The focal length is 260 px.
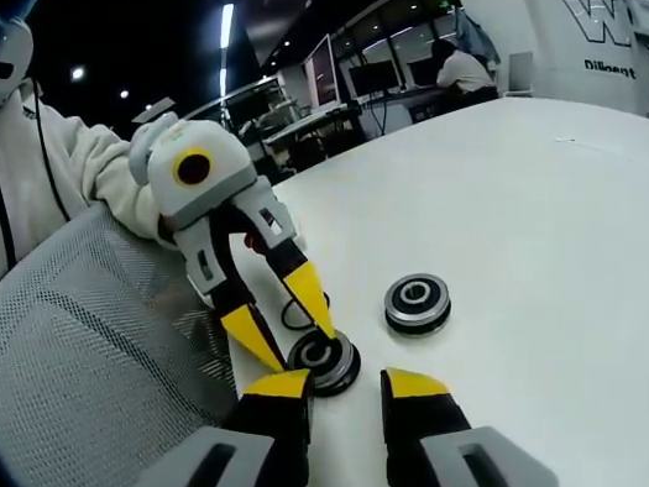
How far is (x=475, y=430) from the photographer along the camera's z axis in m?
0.051

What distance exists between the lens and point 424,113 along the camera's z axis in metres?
1.887

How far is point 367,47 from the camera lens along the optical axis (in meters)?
3.501

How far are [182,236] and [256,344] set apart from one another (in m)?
0.100

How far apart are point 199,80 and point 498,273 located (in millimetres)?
5242

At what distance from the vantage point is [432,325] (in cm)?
14.1

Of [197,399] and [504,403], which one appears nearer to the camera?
[504,403]

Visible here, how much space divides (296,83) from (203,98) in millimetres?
1913

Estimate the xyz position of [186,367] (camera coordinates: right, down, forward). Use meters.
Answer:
(-0.119, 0.104, 0.182)

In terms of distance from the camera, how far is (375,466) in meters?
0.091

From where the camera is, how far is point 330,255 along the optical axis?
0.268m

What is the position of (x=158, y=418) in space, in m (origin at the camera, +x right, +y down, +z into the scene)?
(-0.114, 0.116, 0.121)

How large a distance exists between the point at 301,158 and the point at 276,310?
11.851 feet

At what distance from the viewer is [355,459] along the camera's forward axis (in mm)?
98

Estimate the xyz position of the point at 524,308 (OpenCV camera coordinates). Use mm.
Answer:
(126, 41, 127)

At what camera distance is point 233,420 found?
0.067 meters

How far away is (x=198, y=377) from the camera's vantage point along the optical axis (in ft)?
0.606

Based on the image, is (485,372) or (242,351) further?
(242,351)

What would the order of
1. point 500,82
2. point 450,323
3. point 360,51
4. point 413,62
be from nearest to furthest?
1. point 450,323
2. point 500,82
3. point 413,62
4. point 360,51

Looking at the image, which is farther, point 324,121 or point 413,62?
point 413,62

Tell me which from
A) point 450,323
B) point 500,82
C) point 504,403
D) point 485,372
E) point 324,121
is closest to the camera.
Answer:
point 504,403

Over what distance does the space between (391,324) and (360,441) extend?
0.076 meters

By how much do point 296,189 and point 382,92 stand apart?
247.0cm
